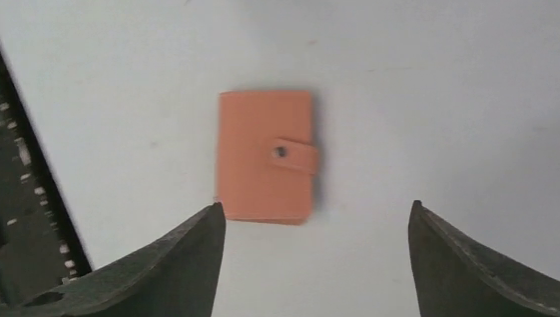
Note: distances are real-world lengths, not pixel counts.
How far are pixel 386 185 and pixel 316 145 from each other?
0.07 meters

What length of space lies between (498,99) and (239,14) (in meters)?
0.24

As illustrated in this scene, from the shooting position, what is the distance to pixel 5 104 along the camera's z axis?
1.292 ft

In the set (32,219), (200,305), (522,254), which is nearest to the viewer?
(200,305)

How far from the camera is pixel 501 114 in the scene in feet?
1.18

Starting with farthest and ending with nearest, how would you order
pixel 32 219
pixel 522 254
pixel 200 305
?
pixel 32 219
pixel 522 254
pixel 200 305

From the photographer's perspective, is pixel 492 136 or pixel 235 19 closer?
pixel 492 136

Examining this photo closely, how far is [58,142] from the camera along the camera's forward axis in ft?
1.26

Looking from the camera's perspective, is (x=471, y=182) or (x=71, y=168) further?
(x=71, y=168)

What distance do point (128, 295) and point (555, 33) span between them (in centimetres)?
41.9

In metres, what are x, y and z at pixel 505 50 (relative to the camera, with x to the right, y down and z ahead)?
(0.201, -0.096, 0.366)

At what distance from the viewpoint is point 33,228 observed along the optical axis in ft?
1.23

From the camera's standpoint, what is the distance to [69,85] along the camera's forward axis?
1.286 feet

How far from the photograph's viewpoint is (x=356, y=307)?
348 mm

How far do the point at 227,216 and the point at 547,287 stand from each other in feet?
0.93

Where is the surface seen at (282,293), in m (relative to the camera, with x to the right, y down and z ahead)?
(0.003, 0.111, 0.354)

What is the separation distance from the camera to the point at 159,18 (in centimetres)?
39.4

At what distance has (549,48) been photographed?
0.36m

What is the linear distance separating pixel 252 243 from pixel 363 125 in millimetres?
137

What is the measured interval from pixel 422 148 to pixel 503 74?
99mm

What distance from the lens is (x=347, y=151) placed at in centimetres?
36.5

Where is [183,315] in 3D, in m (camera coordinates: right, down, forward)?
(-0.022, 0.037, 0.102)

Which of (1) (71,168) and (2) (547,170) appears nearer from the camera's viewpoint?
(2) (547,170)
